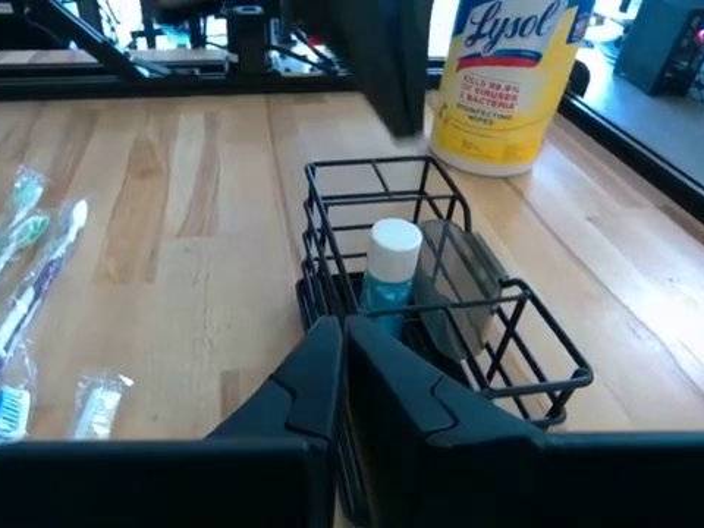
1. What's the camera's distance to the spot at pixel x=118, y=143, in m? Round it.
around 0.46 m
2. Which one is closer to the lens, the spot at pixel x=621, y=33 or the spot at pixel x=56, y=458, in this image?
the spot at pixel x=56, y=458
3. Which one is more distant from the lens: the spot at pixel x=339, y=358 or the spot at pixel x=389, y=264?
the spot at pixel x=389, y=264
4. Estimate the camera's range to the spot at pixel x=37, y=251. Report lengths in m. Round it.
around 0.32 m
5. How much distance separates the camera from the spot at pixel x=2, y=297, in m? Round it.
around 0.29 m
